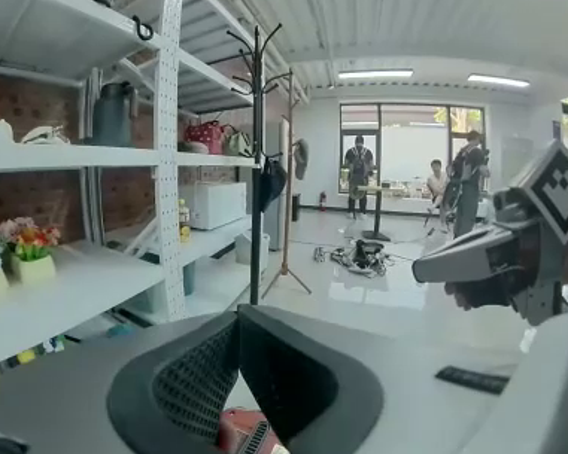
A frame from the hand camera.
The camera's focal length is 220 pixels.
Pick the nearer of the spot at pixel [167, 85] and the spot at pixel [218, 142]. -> the spot at pixel [167, 85]
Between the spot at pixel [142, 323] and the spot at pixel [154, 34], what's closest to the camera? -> the spot at pixel [154, 34]
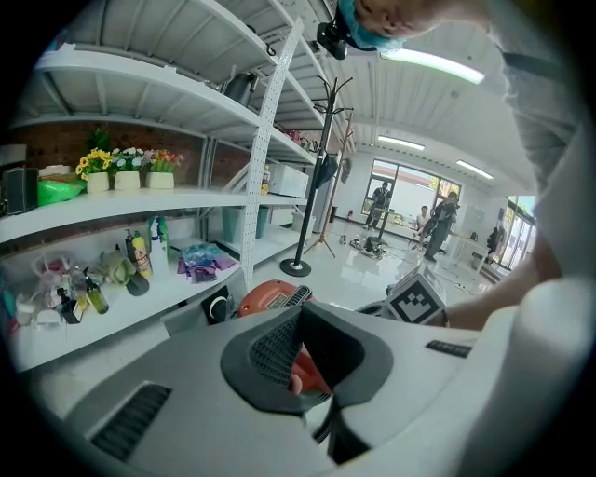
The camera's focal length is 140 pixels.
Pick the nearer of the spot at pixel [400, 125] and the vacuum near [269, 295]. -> the vacuum near [269, 295]
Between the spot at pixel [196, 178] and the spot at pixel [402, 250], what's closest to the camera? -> the spot at pixel [196, 178]
